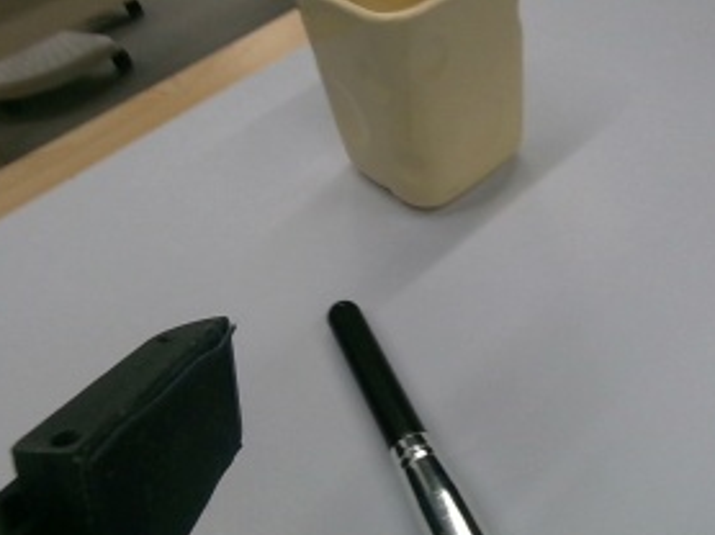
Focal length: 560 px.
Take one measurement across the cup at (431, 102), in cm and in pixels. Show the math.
Actual size ≈ 9.9 cm
Opposite edges: (330, 102), (523, 102)
Apparent size = 523 - 330 = 193 px
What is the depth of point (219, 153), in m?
0.36
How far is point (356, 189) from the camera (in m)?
0.32
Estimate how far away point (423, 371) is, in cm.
24.8
